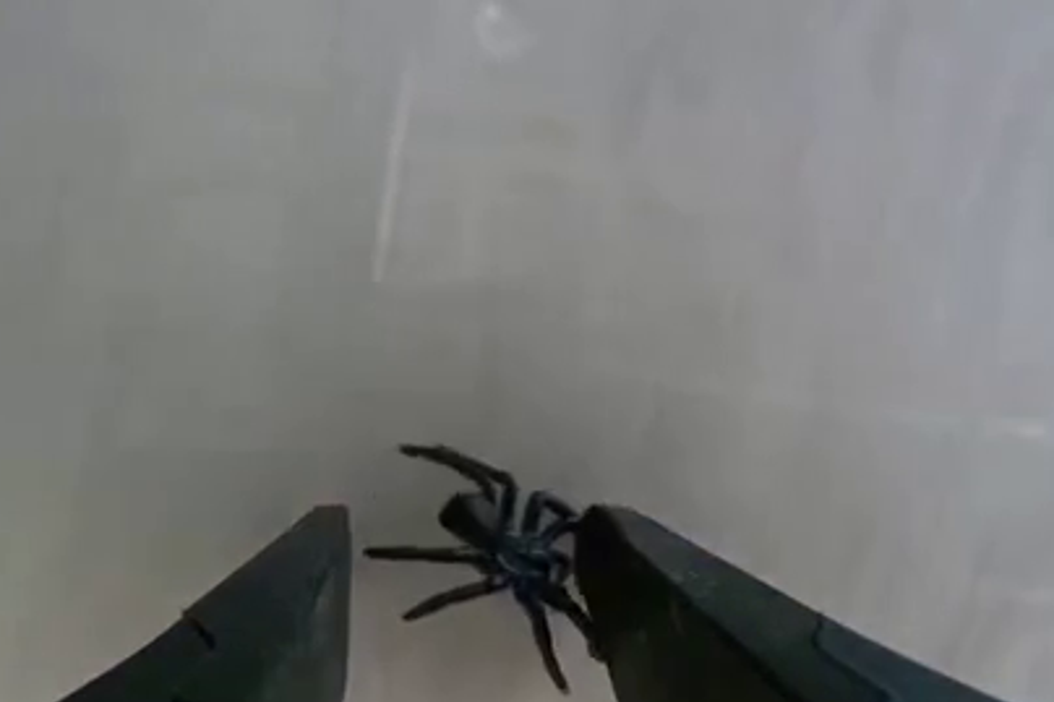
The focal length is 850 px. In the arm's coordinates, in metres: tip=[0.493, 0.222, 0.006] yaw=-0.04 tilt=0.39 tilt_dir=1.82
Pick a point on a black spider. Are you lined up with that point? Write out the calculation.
Black spider: at (496, 554)
Where the gripper would land: (497, 562)
Offset right in the picture ~ 0.000 m
Offset up in the picture ~ 0.001 m
Picture right, in the arm's axes = (cos(yaw), sin(yaw)) = (cos(-0.04), sin(-0.04)) = (0.999, -0.040)
Picture up, in the arm's axes = (-sin(yaw), cos(yaw)) = (0.040, 0.999)
Move = offset right * picture right + offset up * picture up = 0.000 * (0.999, -0.040) + 0.001 * (0.040, 0.999) = (0.000, 0.001) m
New position = tip + move = (0.493, 0.222) + (0.000, 0.001) = (0.493, 0.223) m
Distance to move = sqrt(0.000**2 + 0.001**2) = 0.001 m
Lined up (within 0.02 m)? 0.001 < 0.02, so yes
